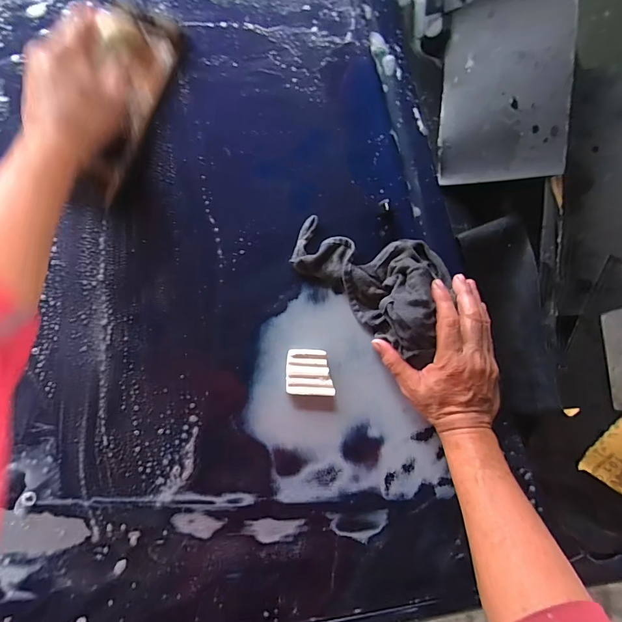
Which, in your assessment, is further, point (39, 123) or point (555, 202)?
point (555, 202)

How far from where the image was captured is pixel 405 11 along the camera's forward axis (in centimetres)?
51.2

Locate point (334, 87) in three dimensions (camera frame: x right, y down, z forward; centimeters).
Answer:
(2.9, -27.5, 46.4)

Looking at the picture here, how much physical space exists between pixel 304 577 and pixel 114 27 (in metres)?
0.651

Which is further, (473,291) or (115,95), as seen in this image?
(473,291)

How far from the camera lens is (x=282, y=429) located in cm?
43.9

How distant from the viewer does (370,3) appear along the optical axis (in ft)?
1.562

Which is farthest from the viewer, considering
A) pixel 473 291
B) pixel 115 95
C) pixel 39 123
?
pixel 473 291

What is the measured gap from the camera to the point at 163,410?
438 mm

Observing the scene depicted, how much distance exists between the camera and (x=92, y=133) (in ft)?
1.185

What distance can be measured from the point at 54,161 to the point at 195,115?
0.185 metres

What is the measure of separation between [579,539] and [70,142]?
71.8 centimetres

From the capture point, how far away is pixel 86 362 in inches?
17.15

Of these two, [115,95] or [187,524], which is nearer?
[115,95]

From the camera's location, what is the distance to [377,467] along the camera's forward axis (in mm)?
446

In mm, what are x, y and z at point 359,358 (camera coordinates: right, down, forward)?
(57, 56, 443)

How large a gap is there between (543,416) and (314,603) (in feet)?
1.162

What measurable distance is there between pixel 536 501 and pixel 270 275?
41.9cm

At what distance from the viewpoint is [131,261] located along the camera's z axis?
0.439 m

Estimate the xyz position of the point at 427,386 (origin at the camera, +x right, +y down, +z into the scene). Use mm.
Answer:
(125, 81, 405)

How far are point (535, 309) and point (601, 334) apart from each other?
8.5 cm

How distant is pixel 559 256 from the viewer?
1.483 feet

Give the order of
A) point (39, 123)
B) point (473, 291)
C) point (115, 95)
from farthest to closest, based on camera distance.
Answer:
point (473, 291) → point (115, 95) → point (39, 123)
